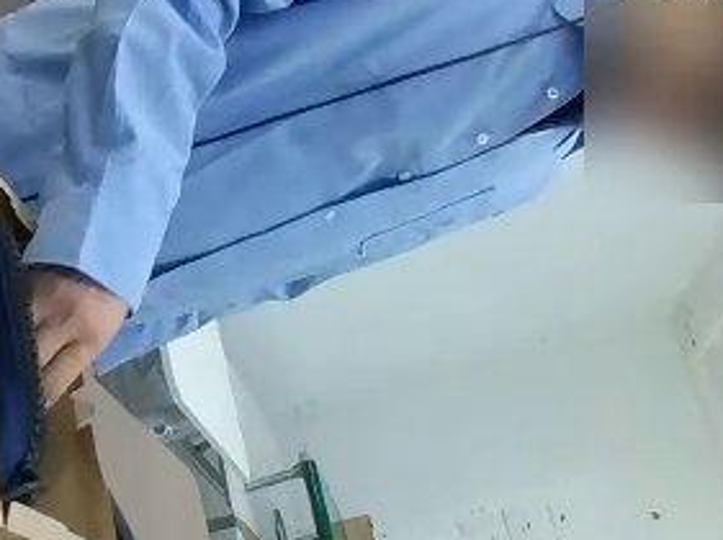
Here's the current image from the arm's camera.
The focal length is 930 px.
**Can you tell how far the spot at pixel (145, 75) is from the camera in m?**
0.62 m.

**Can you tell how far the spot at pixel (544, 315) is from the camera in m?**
4.42 m.

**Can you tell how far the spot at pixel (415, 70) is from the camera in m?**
0.78 m.

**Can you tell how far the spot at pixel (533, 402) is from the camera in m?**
4.40 m.

